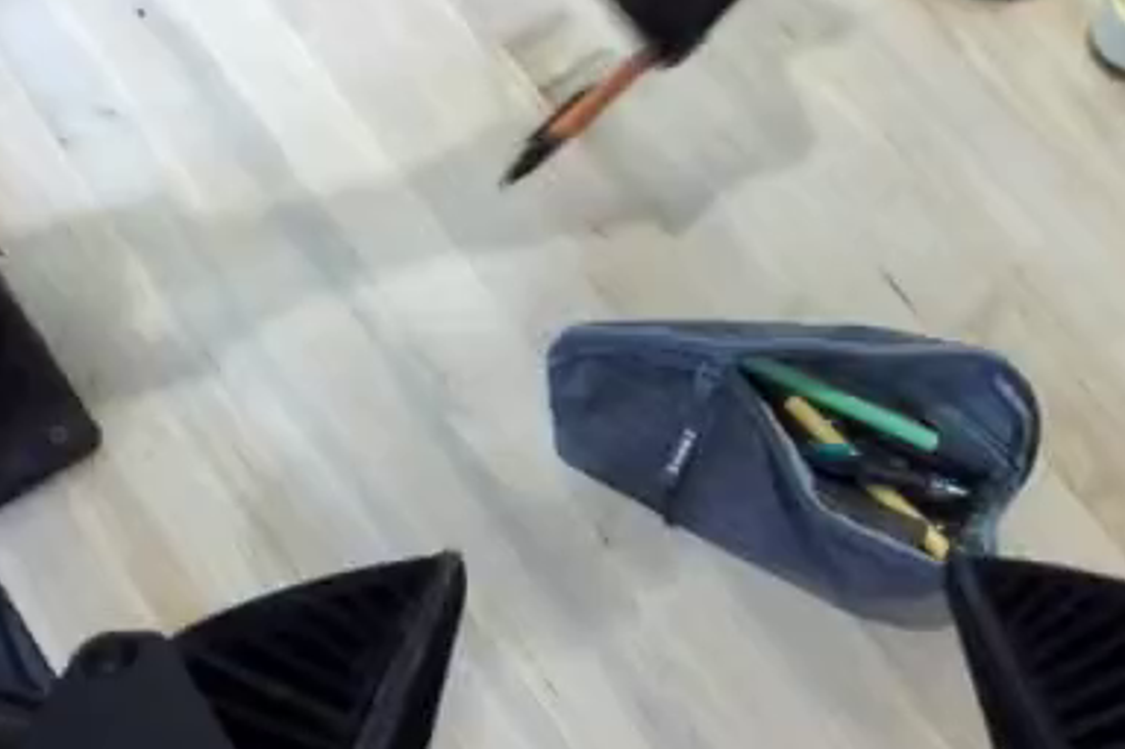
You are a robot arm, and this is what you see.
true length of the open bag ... 22.7 cm
